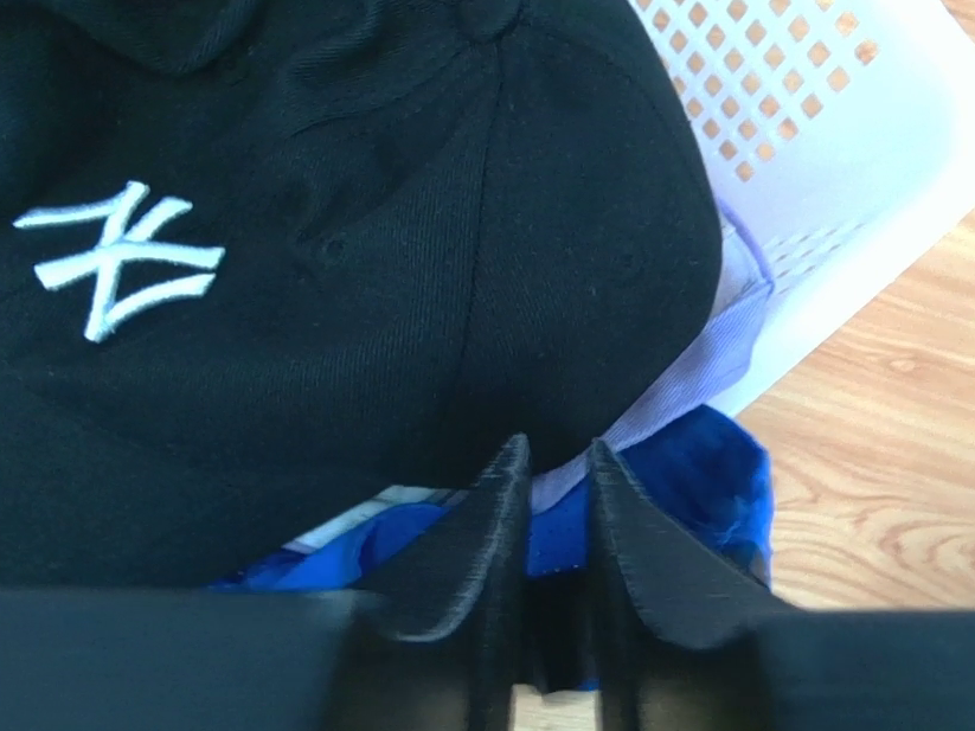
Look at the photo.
- From the viewpoint of someone looking back toward the camera, is the black hat at x=203, y=231 right of the lavender hat at x=718, y=347?
- yes
- If you guide a person facing the camera toward the black hat at x=203, y=231 by clock directions, with 12 straight ahead, is it closer to 9 o'clock or 3 o'clock?
- 3 o'clock
- Which half of the photo would you search to find the blue hat at x=682, y=489, left or right?
- right
- If the items were listed from top to bottom as they appear in the image, would the blue hat at x=682, y=489 come before the black hat at x=203, y=231?
- no
- With y measured upward from the image's bottom edge, is the y of the blue hat at x=682, y=489 less than the y of the black hat at x=203, y=231?
- yes
